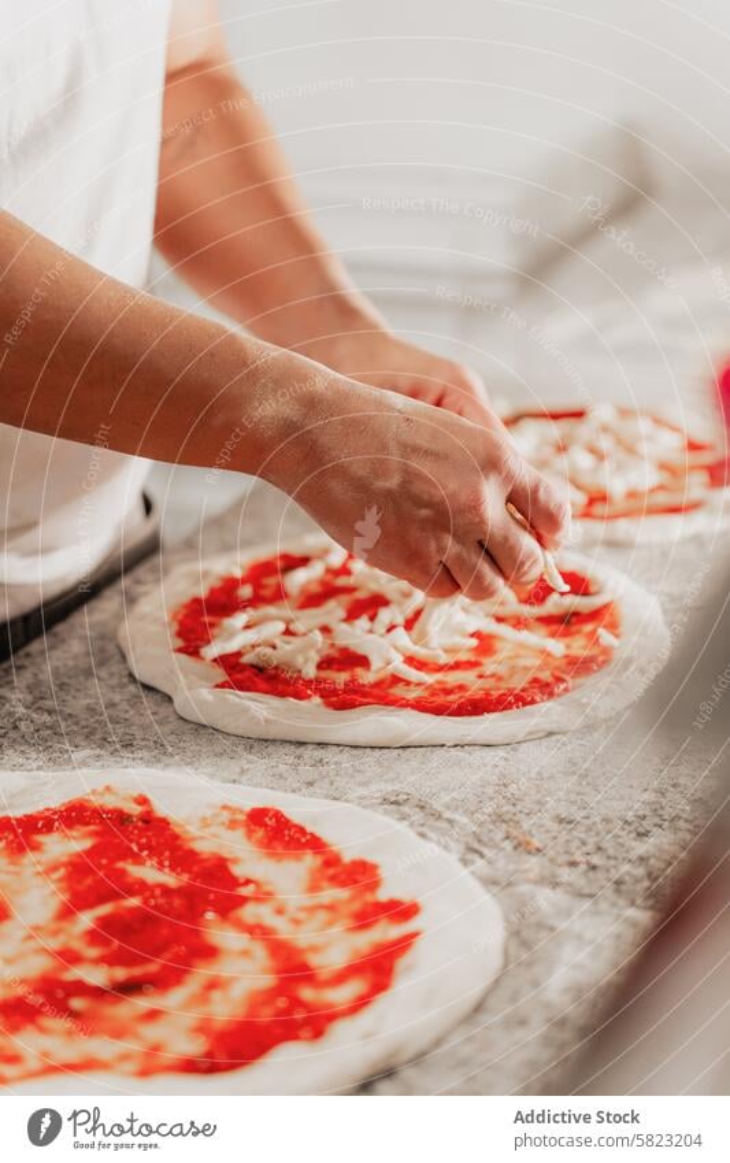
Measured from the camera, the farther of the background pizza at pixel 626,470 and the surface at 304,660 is the background pizza at pixel 626,470.
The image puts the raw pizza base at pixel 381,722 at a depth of 982 millimetres.
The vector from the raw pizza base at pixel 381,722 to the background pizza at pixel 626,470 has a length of 398 millimetres.
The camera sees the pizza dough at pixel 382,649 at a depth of 1038 millimetres.
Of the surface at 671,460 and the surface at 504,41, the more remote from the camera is the surface at 504,41.
